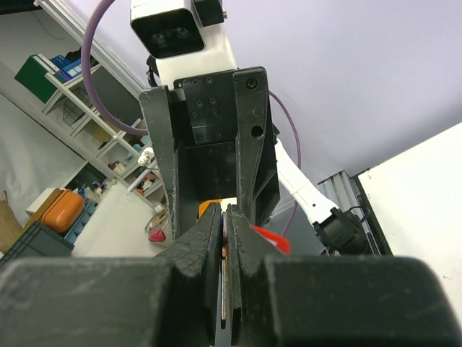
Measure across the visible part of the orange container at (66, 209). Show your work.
Actual span ~ 21.1 cm
Edges: (53, 203), (74, 220)
Span in the image = sqrt((74 - 53)**2 + (220 - 203)**2) = 27 px
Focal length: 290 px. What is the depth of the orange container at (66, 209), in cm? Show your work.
Depth = focal length * actual span / span in the image = 290 * 21.1 / 27 = 226.6 cm
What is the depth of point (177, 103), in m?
0.214
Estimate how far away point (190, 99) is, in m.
0.209
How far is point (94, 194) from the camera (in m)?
2.867
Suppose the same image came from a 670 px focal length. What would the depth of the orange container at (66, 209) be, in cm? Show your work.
Depth = focal length * actual span / span in the image = 670 * 21.1 / 27 = 523.6 cm
